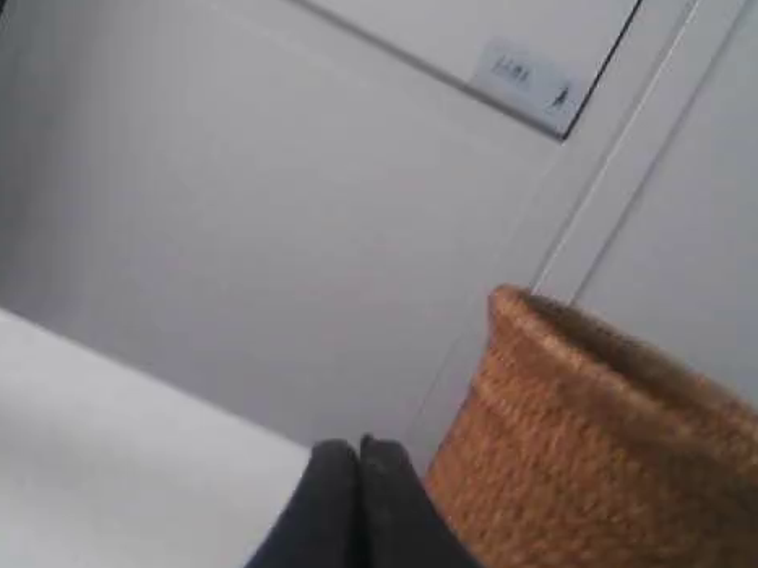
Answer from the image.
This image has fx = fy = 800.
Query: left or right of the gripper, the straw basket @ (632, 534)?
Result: right
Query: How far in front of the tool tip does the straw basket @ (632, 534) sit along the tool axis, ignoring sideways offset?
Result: 20 cm
